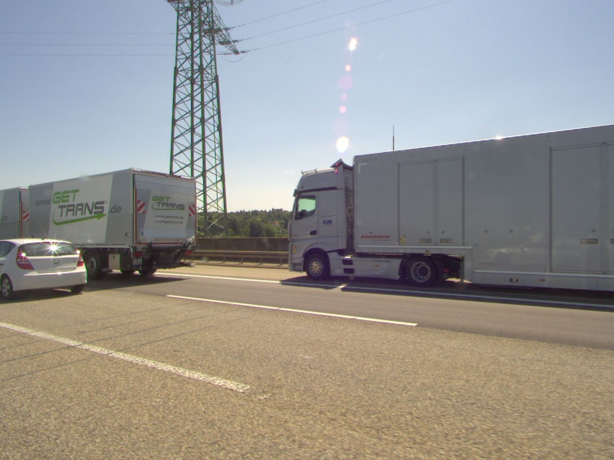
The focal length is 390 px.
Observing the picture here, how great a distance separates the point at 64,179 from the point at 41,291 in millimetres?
5569

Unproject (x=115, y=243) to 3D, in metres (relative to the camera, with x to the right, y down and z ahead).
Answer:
(-6.51, 0.44, 13.60)

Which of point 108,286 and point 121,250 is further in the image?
point 121,250

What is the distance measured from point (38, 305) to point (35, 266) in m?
1.35

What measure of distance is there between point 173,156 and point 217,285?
5103 cm

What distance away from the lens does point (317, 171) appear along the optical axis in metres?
13.8

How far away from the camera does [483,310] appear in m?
7.85

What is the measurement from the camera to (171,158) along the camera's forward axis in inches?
2324

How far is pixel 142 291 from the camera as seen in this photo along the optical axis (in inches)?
436

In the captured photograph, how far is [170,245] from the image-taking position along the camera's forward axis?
1410cm

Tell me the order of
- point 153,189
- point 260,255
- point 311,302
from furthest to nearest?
point 260,255 > point 153,189 > point 311,302

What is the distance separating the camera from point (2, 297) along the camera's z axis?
10.4 meters

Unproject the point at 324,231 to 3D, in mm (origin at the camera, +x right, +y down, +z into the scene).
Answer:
(624, 53, 13325)

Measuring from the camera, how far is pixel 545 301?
9070 mm

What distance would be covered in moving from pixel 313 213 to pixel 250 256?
7.42 metres

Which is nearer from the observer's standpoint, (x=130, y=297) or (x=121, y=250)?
(x=130, y=297)

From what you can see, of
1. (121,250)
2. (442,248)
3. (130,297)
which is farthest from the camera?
(121,250)

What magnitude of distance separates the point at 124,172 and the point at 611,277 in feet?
46.7

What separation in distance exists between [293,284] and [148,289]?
167 inches

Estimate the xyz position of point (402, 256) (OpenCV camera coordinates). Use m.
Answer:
(3.06, 0.82, 12.35)

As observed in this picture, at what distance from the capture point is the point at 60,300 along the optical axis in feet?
31.8

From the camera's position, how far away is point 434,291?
1085cm

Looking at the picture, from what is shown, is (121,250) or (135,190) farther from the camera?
(121,250)
